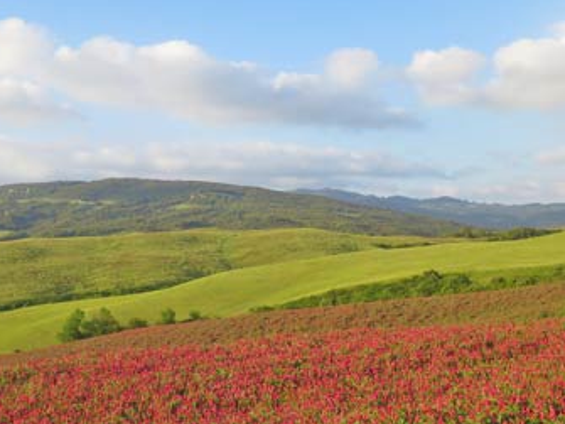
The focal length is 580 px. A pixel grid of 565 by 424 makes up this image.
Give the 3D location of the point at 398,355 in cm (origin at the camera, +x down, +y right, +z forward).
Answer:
(416, 332, 1679)

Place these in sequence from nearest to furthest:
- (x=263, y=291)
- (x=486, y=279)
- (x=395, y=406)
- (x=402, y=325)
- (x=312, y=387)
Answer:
(x=395, y=406), (x=312, y=387), (x=402, y=325), (x=486, y=279), (x=263, y=291)

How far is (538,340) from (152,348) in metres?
13.7

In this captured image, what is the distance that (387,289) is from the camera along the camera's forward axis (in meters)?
47.0

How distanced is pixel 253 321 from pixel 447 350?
14.8m

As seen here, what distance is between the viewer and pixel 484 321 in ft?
76.5

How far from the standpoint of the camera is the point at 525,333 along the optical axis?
59.7ft

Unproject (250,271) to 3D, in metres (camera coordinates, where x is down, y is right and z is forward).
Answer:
(7.80, -4.29, 74.77)

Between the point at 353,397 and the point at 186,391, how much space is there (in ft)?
15.9

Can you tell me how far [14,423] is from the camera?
14.0 m

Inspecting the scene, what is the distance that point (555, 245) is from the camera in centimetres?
6448

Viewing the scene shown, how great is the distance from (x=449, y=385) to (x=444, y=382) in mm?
128

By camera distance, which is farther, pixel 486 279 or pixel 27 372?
pixel 486 279

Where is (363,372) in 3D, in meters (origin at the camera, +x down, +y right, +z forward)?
(4.37, 2.17, 15.71)

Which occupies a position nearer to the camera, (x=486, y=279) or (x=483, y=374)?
(x=483, y=374)

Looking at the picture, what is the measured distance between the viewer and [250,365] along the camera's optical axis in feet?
56.7

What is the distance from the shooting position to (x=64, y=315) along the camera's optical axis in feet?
198

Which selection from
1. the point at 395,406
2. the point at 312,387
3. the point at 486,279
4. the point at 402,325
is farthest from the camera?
the point at 486,279

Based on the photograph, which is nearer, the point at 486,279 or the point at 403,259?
the point at 486,279

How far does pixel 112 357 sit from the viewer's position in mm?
20337

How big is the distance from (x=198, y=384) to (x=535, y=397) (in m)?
8.74

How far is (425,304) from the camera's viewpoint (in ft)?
101

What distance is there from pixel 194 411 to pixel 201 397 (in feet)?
3.37
